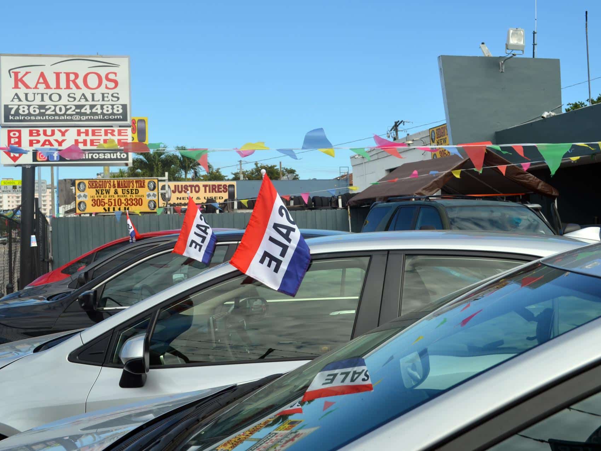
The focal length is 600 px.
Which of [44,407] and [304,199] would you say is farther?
[304,199]

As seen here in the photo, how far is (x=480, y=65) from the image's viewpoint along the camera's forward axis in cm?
1827

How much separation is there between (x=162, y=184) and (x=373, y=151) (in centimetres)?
1371

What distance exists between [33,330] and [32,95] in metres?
11.5

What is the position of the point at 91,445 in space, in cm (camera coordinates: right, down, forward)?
(-74, 78, 211)

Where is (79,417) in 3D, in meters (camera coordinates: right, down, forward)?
(-0.94, 0.81, 2.54)

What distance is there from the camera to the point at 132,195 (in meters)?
32.6

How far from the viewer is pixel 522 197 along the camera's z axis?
16.2 metres

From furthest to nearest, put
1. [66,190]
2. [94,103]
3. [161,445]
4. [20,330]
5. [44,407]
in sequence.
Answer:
[66,190] > [94,103] > [20,330] > [44,407] > [161,445]

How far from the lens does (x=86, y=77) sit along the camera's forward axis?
15302mm

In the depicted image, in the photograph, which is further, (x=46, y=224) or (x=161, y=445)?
(x=46, y=224)

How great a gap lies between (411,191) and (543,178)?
824 centimetres

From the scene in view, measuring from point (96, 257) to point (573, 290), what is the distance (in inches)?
359

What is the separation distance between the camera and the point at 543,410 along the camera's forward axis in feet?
3.84

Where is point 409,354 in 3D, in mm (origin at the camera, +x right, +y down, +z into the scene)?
(303, 359, 1672)

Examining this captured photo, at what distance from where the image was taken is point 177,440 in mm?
1951

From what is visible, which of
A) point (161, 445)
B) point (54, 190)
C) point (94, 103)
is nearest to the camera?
point (161, 445)

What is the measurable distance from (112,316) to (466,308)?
215 centimetres

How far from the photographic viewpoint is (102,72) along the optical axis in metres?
15.5

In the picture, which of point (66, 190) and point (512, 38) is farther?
point (66, 190)

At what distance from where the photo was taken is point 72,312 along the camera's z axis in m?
5.35

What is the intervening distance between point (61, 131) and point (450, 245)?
13.8 metres

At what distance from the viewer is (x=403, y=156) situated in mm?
24659
